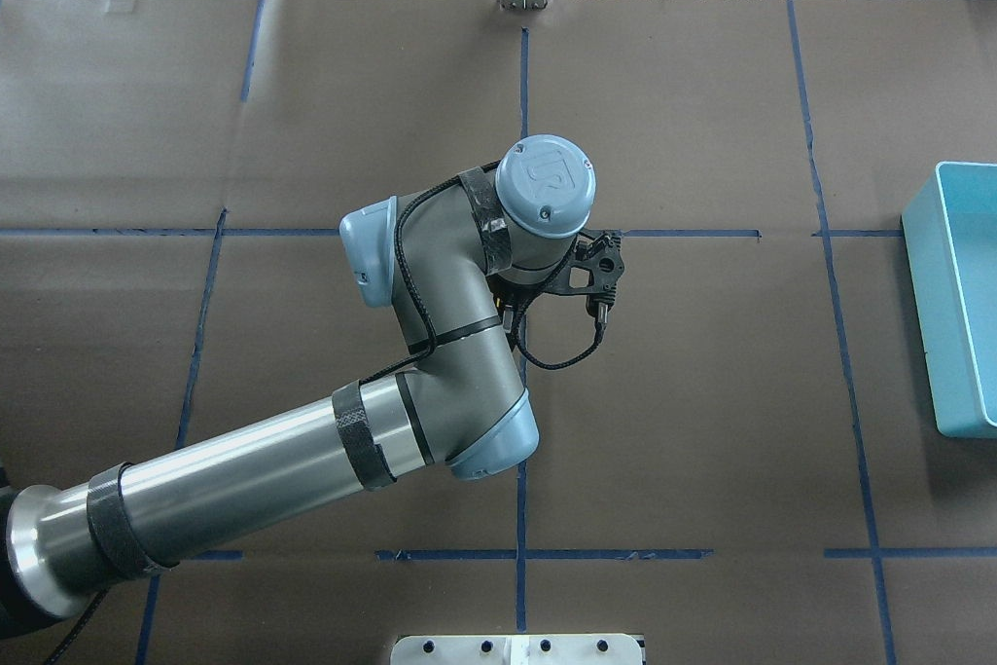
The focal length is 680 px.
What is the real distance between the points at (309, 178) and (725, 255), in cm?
56.8
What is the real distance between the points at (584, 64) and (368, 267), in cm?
63.5
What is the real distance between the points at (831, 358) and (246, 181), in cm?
80.0
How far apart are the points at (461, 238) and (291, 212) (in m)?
0.49
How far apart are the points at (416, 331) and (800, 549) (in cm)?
52.7
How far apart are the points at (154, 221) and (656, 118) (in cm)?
69.5
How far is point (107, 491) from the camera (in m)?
0.46
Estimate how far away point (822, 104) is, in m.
0.98
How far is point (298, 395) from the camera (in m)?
0.82
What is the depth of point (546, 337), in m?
0.85
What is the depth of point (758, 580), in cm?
75.1
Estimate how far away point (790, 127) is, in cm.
96.8
